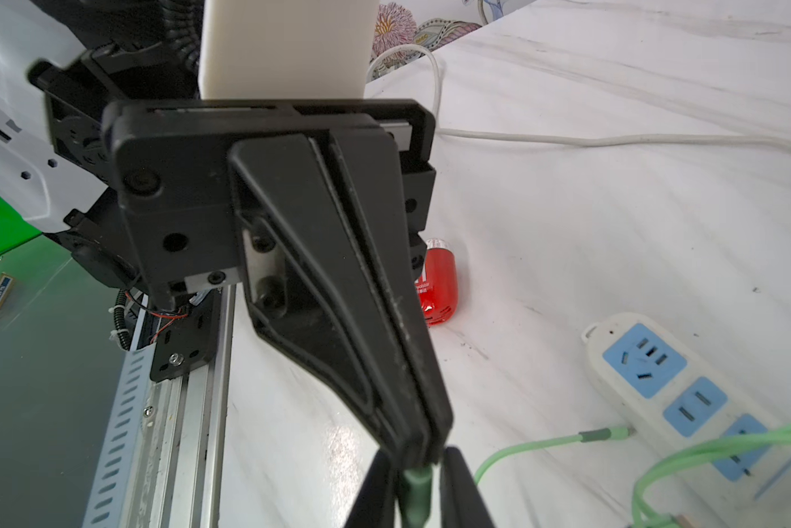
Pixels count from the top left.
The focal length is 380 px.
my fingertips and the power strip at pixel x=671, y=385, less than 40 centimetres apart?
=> yes
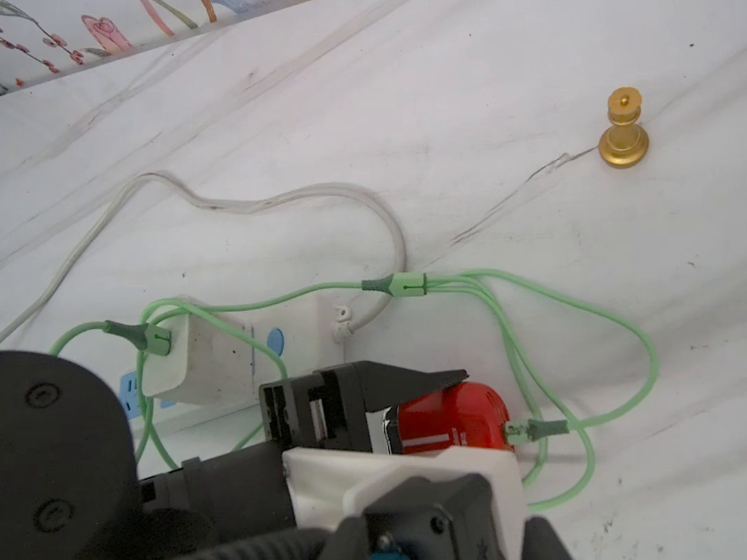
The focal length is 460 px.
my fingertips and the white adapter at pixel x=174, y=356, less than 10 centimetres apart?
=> no
